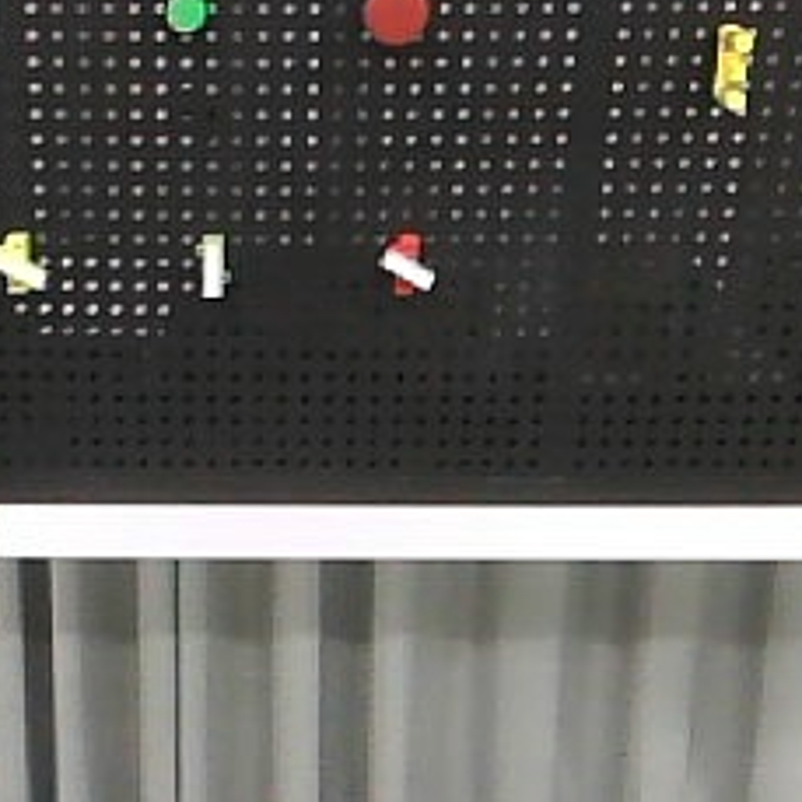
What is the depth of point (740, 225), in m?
1.121
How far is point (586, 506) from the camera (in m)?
1.203
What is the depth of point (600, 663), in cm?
206.7
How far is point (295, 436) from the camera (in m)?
1.194
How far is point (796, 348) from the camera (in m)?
1.167
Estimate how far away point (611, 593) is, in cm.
203.5
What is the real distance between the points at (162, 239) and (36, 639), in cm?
99.2
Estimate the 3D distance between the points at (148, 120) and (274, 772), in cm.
114.8
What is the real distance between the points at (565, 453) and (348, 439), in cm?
15.0
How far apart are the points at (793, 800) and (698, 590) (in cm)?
31.1
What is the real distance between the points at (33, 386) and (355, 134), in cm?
27.0
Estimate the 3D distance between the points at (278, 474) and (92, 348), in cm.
15.5
